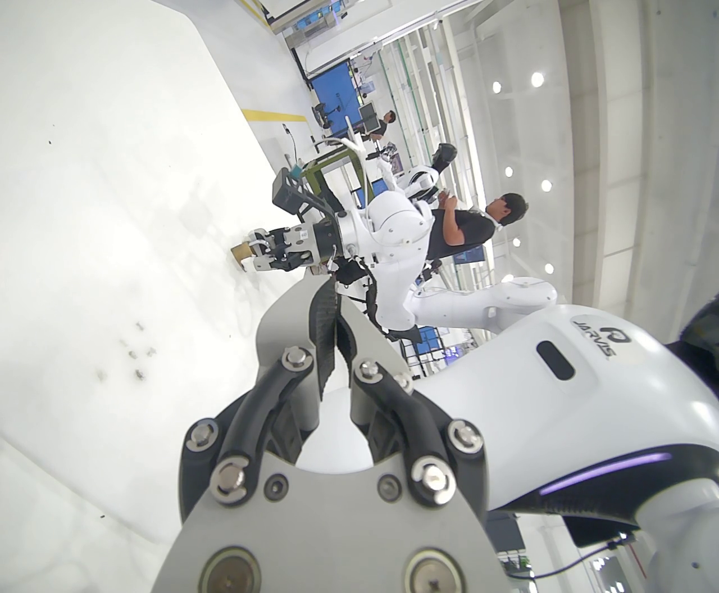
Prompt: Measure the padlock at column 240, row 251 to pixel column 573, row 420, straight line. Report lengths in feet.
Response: 1.6 ft

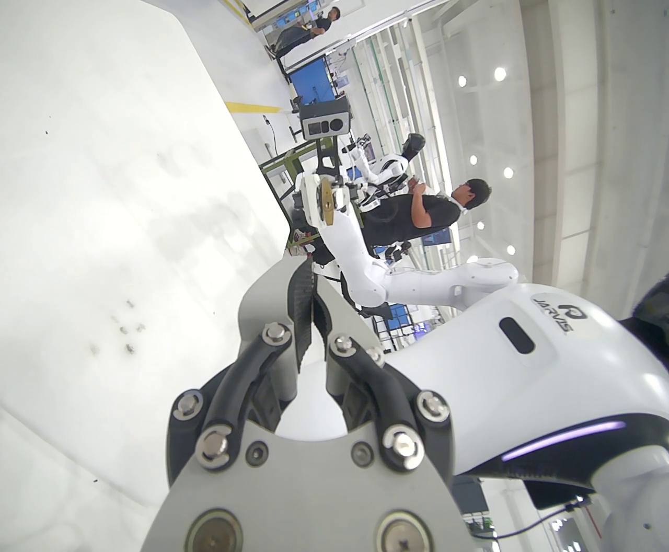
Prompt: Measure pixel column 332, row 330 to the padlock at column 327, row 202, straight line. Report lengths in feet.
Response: 0.7 ft

